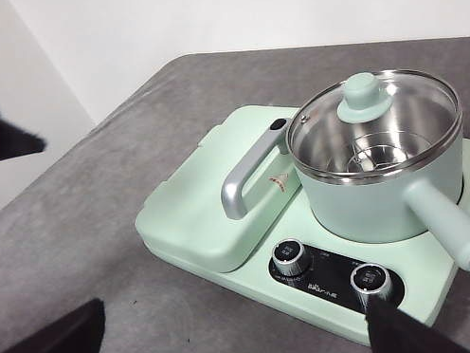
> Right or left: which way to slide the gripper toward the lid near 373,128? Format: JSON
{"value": "right"}
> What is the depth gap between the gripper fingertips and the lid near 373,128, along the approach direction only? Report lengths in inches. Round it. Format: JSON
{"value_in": 11}
